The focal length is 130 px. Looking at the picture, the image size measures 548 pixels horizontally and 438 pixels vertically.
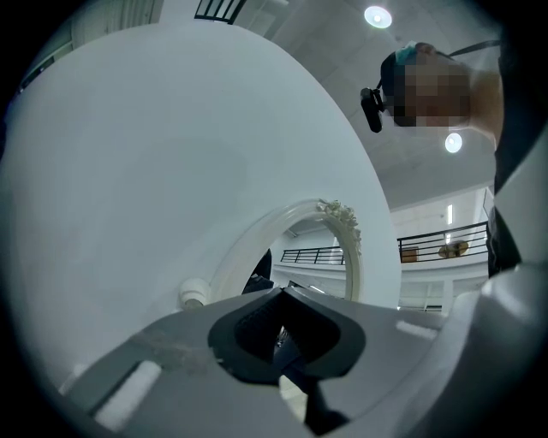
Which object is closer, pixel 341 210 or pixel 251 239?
pixel 251 239

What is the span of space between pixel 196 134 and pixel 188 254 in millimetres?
269

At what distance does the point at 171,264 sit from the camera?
0.606 feet

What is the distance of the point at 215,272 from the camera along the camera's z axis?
22.2 cm

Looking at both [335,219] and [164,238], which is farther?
[335,219]

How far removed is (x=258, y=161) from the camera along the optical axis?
12.50 inches

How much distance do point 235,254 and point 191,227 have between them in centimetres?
9.9

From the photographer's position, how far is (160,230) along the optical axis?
0.605 ft

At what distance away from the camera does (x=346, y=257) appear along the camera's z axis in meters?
0.481

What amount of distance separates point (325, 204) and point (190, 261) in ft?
1.226

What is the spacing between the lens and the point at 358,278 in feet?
1.442

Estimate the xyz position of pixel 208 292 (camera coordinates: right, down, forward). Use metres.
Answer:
(-0.116, 0.119, 0.187)

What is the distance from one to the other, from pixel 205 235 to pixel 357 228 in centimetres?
49.4

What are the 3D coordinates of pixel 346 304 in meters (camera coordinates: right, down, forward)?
(0.044, 0.053, 0.069)

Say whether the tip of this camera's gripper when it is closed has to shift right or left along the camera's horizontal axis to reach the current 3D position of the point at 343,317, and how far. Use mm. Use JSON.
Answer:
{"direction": "right", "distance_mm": 28}

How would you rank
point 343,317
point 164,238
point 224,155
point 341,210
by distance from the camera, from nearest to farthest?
point 343,317
point 164,238
point 224,155
point 341,210

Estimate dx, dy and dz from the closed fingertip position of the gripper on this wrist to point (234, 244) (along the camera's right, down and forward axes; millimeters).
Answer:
(-95, -9, 142)

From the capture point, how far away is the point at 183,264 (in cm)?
19.7

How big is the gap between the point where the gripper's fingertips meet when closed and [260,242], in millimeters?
146

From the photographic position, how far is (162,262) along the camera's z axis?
177 millimetres

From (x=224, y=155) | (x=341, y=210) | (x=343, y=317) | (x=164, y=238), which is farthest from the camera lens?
(x=341, y=210)

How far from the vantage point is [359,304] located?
66 mm

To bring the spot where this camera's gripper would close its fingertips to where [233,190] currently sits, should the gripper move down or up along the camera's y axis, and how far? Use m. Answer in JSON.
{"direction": "up", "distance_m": 0.124}

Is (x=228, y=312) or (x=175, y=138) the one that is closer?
(x=228, y=312)

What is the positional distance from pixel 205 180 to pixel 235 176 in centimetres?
6.7

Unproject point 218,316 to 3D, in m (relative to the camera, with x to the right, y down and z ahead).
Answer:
(-0.034, 0.054, 0.061)

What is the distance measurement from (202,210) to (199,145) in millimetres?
153
